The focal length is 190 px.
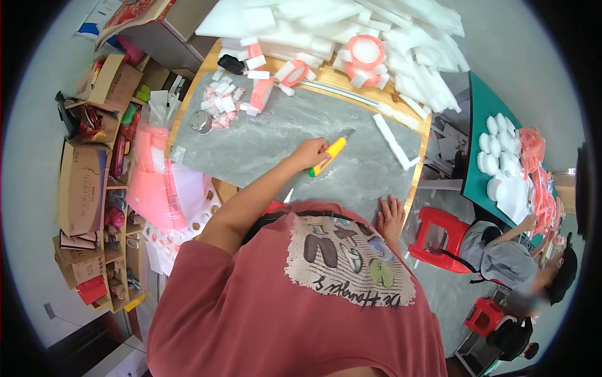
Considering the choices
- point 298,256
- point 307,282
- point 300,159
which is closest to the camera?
point 307,282

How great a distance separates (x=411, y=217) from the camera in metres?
1.275

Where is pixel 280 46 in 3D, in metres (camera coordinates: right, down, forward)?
(-0.049, -0.445, 0.467)

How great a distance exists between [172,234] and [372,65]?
1346 mm

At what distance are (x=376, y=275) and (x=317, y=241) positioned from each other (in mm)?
89

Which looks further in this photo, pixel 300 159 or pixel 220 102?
pixel 220 102

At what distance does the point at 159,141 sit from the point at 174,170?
0.184 meters

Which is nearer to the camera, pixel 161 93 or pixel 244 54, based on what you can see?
pixel 244 54

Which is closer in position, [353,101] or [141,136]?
[353,101]

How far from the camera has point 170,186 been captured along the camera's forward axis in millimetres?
883

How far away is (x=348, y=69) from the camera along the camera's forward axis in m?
0.457

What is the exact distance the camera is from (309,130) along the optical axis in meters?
0.542

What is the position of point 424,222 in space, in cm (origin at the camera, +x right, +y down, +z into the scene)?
(93.0, 21.9, 115.5)

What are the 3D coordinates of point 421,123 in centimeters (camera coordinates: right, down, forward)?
(42.0, -23.0, 51.6)

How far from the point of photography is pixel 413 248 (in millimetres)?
1167

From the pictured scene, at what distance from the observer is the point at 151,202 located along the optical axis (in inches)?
36.39

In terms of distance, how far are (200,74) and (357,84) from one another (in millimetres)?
561

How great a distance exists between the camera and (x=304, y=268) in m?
0.179

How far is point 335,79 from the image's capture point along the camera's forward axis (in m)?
0.543

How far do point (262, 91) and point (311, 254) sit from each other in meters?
0.428

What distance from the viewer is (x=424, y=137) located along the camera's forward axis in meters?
0.524

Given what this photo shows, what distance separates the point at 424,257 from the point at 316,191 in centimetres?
106.3

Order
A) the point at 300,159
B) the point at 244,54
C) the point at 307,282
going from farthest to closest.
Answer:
the point at 244,54 → the point at 300,159 → the point at 307,282
